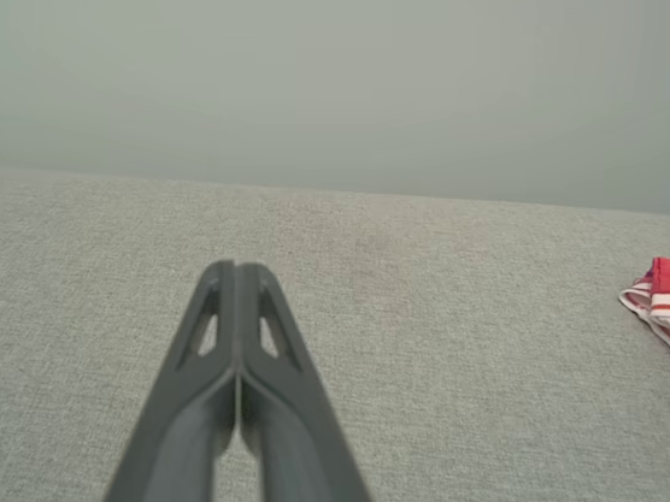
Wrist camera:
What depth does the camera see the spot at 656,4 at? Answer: That's 23.4 inches.
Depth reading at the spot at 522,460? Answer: Its depth is about 10.7 inches.
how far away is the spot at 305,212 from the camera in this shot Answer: 17.3 inches or so.
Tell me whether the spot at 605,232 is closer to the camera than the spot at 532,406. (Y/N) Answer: N
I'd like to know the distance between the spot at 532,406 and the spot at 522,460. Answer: Roughly 1.3 inches in a straight line.
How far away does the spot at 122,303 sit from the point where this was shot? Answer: Somewhere near 12.4 inches.
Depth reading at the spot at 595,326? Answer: Maybe 14.0 inches.
